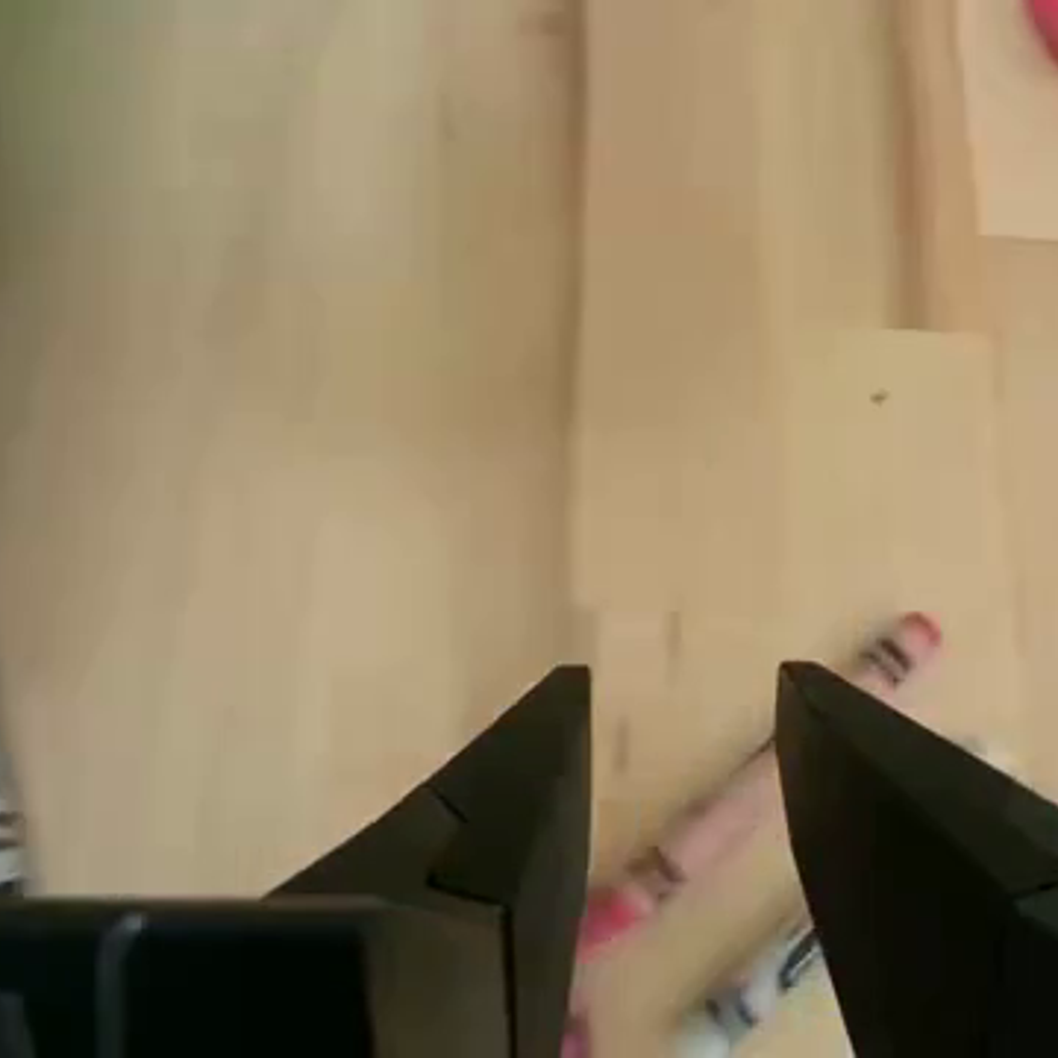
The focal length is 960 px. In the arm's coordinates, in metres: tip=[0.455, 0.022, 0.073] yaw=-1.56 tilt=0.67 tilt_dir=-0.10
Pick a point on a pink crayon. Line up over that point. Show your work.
Pink crayon: pixel (712, 827)
Spot straight below the gripper: (623, 753)
Gap right in the image ≈ 0.017 m
Gap up in the image ≈ -0.013 m
Image right, in the arm's axes = (cos(yaw), sin(yaw)) = (cos(-1.56), sin(-1.56)) = (0.011, -1.000)
Image up, in the arm's axes = (-sin(yaw), cos(yaw)) = (1.000, 0.011)
Move = gap right · image right + gap up · image up = 0.017 · (0.011, -1.000) + (-0.013) · (1.000, 0.011) = (-0.013, -0.017) m
Goal = tip + move = (0.455, 0.022) + (-0.013, -0.017) = (0.442, 0.005) m
Length of the move = √((-0.013)² + (-0.017)²) = 0.021 m
Already lined up (within 0.02 m)? 0.021 ≥ 0.02, so no
